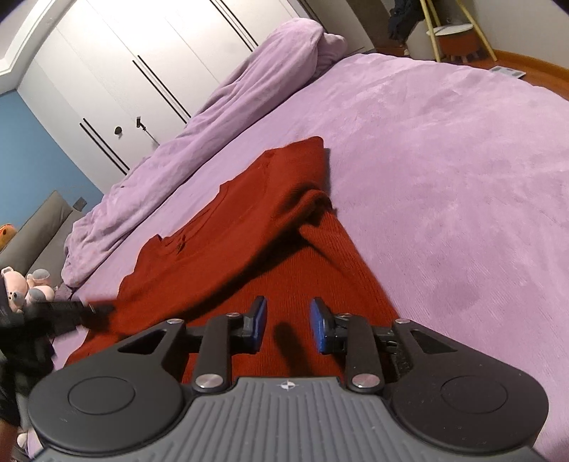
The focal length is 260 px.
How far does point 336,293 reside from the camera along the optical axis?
15.0cm

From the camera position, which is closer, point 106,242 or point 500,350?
point 500,350

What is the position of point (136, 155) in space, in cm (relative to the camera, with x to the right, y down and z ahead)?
(-137.8, -78.2, 203.4)

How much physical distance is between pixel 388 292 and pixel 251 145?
1.652 ft

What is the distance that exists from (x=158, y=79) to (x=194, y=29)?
1.647 feet

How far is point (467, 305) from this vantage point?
105 millimetres

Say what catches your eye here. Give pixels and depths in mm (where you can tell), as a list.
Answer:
- sweater (249, 231)
- rolled purple duvet (249, 89): 708 mm

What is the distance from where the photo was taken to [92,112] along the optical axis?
66.41 inches

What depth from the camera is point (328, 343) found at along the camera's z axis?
9.1 centimetres

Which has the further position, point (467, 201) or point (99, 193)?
point (99, 193)

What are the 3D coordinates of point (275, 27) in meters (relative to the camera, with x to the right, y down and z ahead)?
(-0.094, -1.635, 1.530)

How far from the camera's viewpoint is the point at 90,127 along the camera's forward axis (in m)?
1.769

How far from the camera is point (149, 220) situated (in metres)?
0.732

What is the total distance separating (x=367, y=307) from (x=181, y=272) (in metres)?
0.249

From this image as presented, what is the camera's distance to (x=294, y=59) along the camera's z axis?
650mm

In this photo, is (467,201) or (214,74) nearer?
(467,201)

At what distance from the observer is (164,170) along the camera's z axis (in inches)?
29.87

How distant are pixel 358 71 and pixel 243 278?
540 mm
